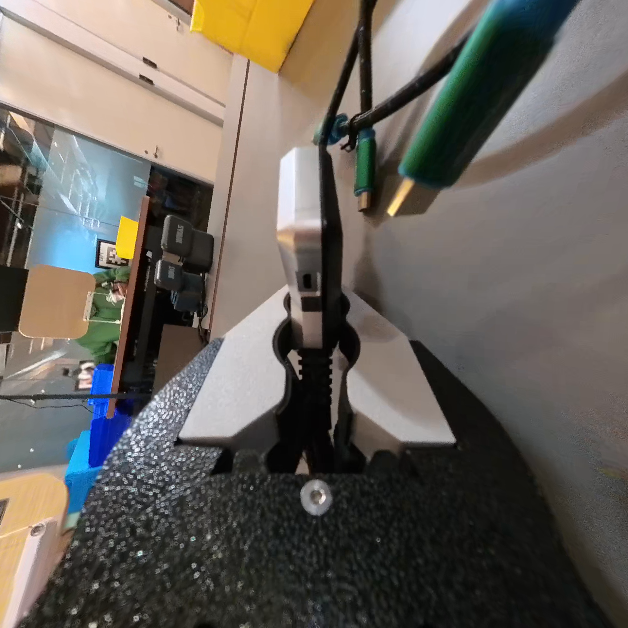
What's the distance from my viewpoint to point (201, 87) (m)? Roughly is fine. 3.75 meters
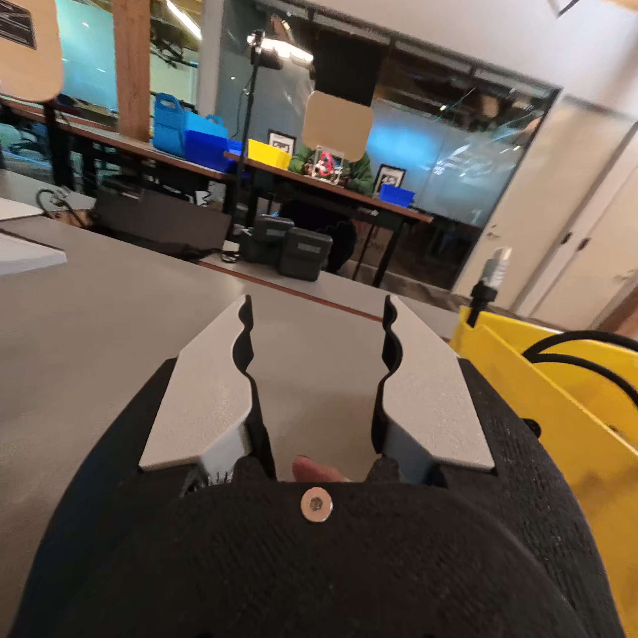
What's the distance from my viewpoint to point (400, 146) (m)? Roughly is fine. 3.29 meters
